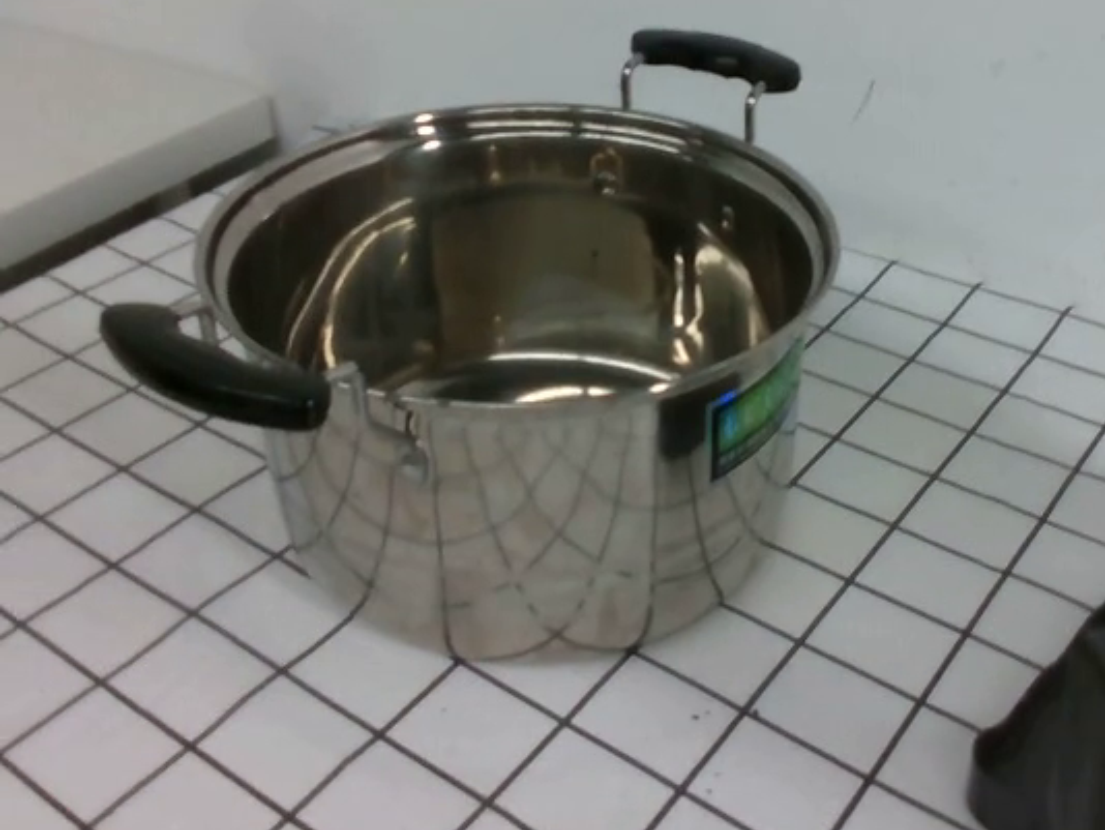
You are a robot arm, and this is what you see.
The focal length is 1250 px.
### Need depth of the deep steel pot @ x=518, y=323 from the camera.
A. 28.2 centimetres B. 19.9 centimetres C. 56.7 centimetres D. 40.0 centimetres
C. 56.7 centimetres

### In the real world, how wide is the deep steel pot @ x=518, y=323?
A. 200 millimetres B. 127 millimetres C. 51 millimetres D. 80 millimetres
A. 200 millimetres

